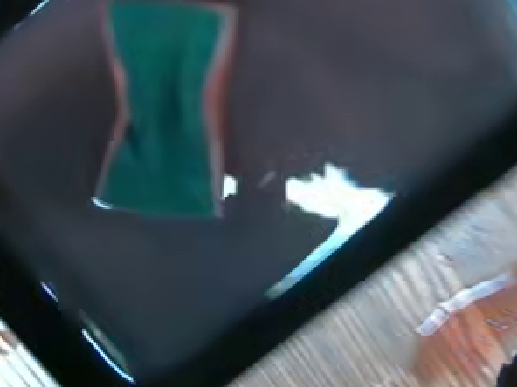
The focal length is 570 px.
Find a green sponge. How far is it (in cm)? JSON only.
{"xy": [168, 107], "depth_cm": 23.2}
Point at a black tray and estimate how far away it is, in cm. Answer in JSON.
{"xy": [400, 37], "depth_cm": 25.6}
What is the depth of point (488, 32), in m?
0.256
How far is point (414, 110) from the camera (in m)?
0.261
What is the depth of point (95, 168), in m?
0.262
